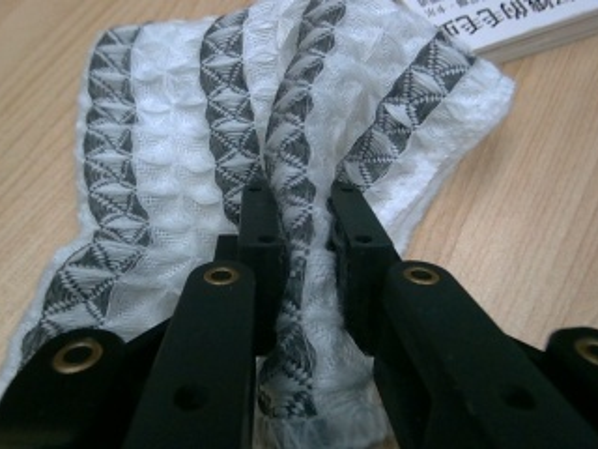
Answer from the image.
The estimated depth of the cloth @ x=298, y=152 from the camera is 10.0 cm.
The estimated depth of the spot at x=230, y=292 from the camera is 6.9 cm.
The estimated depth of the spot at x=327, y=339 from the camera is 8.5 cm.
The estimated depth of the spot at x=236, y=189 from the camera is 11.0 cm.
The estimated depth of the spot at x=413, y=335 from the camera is 6.6 cm.
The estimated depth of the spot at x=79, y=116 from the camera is 12.1 cm.
